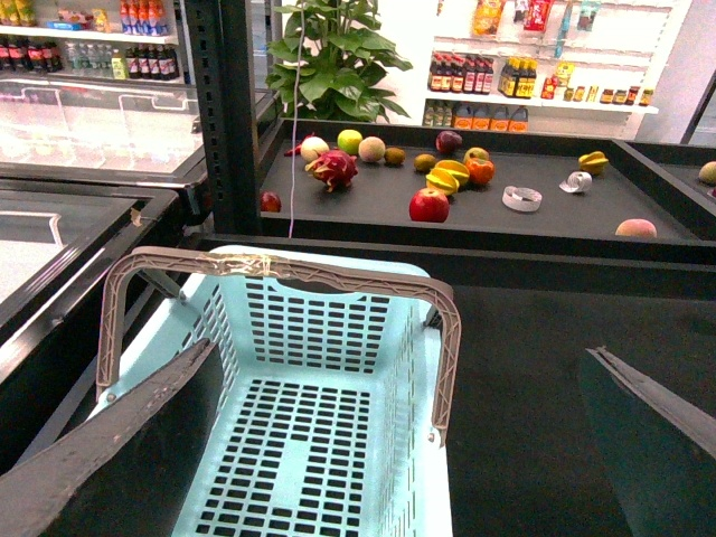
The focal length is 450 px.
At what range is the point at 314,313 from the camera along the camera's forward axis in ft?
2.013

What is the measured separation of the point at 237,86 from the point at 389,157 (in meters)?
0.747

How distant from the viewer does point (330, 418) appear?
0.598 meters

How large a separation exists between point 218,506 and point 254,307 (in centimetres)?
24.6

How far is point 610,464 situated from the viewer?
0.089 m

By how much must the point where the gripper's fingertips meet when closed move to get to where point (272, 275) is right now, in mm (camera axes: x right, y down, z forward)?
(-76, -17, 242)

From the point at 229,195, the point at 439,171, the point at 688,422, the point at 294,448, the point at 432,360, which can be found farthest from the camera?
the point at 439,171

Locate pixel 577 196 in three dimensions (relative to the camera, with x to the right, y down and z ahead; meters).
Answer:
(0.652, -0.231, 1.313)

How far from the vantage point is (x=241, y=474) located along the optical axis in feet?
1.706

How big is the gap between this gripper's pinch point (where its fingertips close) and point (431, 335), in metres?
0.362

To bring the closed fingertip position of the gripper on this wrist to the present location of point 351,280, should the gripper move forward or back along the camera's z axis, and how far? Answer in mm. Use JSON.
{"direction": "forward", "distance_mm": 240}

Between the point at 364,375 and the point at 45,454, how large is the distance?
608mm

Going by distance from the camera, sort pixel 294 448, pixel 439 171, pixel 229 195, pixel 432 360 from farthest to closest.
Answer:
pixel 439 171
pixel 229 195
pixel 294 448
pixel 432 360

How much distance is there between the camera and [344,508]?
0.495m

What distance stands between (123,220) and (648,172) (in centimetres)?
144.0

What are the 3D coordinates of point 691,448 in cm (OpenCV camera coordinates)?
(5.3, 2.8, 7.0)

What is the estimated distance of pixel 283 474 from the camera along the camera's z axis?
1.720ft

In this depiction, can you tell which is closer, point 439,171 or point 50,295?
point 50,295

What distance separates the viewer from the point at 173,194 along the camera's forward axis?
2.650ft

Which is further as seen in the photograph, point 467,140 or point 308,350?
point 467,140

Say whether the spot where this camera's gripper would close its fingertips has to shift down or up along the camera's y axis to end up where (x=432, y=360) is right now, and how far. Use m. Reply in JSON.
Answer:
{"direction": "down", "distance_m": 0.064}

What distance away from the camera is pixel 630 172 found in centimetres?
144.0

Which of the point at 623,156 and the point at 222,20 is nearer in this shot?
the point at 222,20

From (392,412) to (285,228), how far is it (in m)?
0.526

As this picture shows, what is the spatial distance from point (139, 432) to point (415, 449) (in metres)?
0.349

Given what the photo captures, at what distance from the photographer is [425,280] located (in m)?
0.350

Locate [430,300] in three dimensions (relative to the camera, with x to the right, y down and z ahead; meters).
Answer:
(0.055, 0.020, 0.341)
